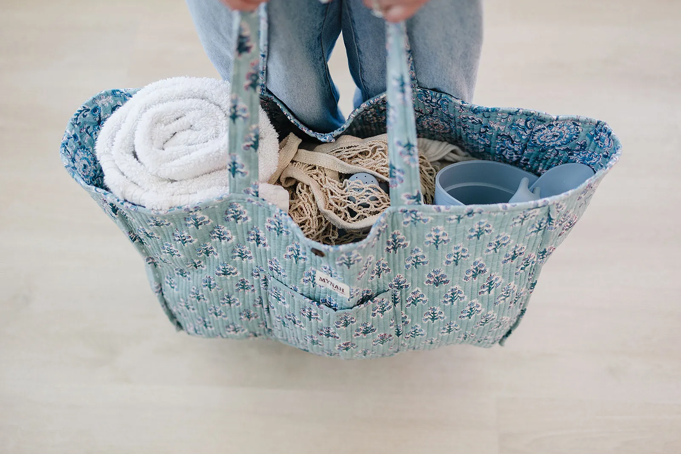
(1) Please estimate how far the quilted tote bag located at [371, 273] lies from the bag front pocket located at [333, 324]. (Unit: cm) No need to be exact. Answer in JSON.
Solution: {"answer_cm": 7}
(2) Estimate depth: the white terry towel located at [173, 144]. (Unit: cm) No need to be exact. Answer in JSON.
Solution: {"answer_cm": 77}
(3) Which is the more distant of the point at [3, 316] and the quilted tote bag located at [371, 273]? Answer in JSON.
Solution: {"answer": "point at [3, 316]"}
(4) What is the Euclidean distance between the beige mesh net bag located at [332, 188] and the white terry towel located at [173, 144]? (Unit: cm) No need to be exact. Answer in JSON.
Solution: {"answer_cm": 17}
